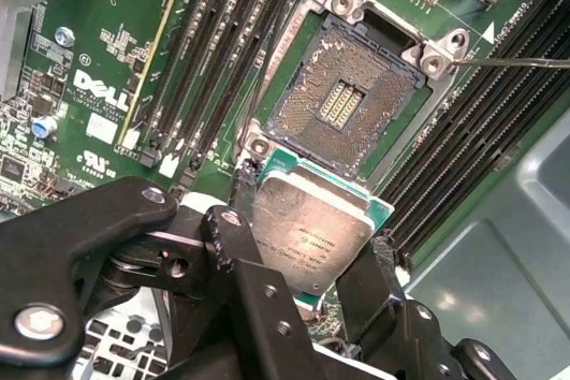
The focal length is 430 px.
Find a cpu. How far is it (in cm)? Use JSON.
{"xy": [312, 234], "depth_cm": 14.8}
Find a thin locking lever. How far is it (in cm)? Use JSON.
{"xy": [536, 62], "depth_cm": 13.7}
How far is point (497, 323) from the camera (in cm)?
18.0
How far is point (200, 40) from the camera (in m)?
0.181
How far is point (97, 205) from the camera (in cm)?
9.4
